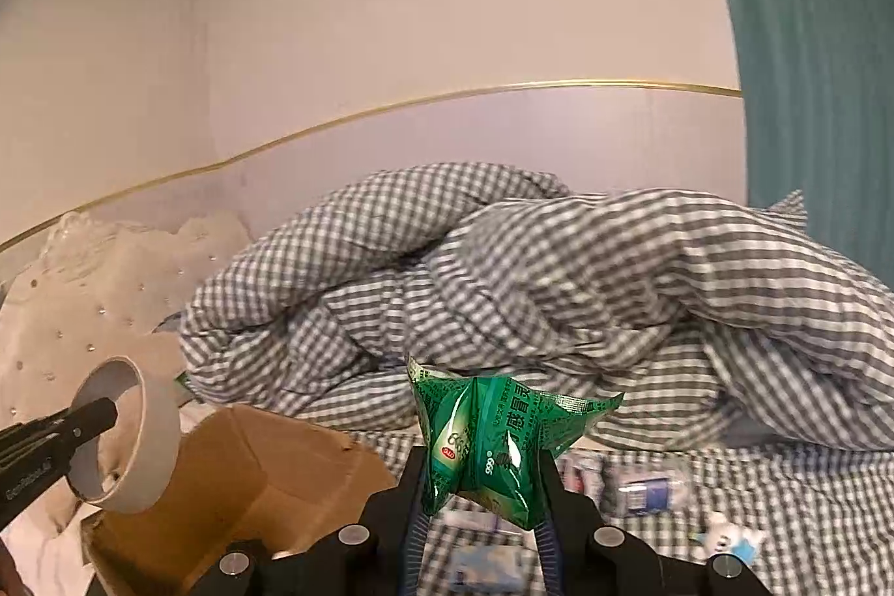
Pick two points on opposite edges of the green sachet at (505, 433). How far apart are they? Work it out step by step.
Real span: about 4.1 cm
Endpoints: (492, 510), (515, 380)
Span in pixels = sqrt((515 - 492)^2 + (510 - 380)^2) = 132 px
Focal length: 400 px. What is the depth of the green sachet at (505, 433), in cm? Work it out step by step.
Depth = focal length * real span / span in pixels = 400 * 4.1 / 132 = 12.4 cm
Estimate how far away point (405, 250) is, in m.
0.575
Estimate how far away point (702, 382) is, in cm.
44.1
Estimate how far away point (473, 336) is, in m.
0.539
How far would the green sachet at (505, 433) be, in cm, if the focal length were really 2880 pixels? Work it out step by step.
Depth = focal length * real span / span in pixels = 2880 * 4.1 / 132 = 89.5 cm
